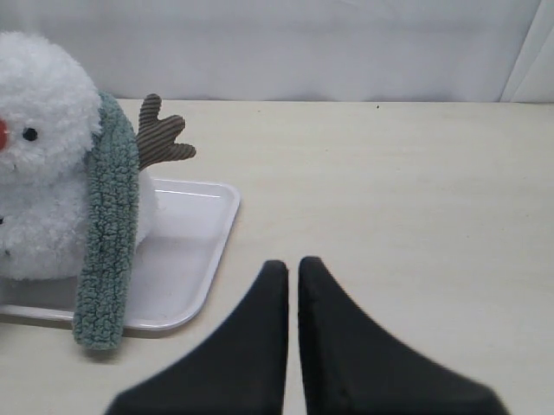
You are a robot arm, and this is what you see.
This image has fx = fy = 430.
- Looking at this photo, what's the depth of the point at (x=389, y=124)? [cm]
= 61.8
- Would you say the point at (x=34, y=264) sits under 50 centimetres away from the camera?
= Yes.
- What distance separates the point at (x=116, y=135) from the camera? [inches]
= 12.2
